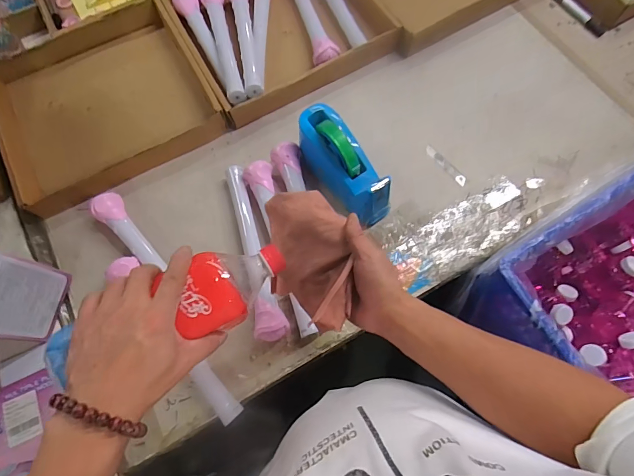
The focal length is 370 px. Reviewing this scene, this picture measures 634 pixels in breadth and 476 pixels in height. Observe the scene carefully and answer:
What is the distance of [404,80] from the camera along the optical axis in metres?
0.73

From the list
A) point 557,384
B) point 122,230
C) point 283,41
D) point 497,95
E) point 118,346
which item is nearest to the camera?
point 118,346

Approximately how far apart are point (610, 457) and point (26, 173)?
0.88m

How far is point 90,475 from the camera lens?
9.52 inches

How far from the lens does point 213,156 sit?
0.71m

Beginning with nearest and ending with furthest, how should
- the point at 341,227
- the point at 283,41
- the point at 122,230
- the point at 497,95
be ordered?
the point at 341,227
the point at 122,230
the point at 497,95
the point at 283,41

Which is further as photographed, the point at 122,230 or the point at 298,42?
the point at 298,42

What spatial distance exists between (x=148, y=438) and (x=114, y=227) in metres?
0.33

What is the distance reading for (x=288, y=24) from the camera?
0.81 metres

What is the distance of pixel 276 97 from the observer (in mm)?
722

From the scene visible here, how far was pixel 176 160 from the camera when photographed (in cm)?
69.8

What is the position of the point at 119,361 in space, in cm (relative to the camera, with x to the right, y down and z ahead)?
(-14.2, 8.9, 26.6)

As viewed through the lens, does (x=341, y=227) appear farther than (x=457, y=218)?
No

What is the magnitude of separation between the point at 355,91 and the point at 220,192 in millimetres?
324

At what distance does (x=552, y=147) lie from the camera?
683mm

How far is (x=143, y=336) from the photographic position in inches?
10.86

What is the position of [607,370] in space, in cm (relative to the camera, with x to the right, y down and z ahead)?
(42.6, 19.5, 54.1)

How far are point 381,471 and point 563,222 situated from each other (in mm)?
424

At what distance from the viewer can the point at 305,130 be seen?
0.62 meters

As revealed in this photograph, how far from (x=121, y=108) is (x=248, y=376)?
59.7 centimetres

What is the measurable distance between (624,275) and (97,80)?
106.9 centimetres

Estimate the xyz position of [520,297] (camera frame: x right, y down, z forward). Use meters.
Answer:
(0.277, 0.082, 0.504)

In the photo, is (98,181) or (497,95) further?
(497,95)
